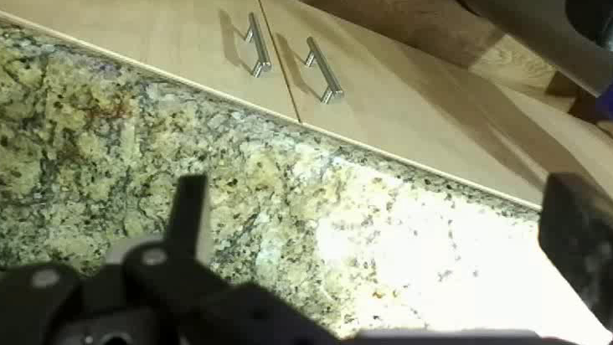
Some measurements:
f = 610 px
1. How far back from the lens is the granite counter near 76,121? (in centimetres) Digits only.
49
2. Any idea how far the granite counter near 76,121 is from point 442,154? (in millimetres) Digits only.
427
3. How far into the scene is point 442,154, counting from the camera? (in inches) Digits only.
29
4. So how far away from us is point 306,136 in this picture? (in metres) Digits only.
0.54
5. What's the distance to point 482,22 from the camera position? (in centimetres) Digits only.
143
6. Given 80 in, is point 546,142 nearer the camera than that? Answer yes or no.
Yes
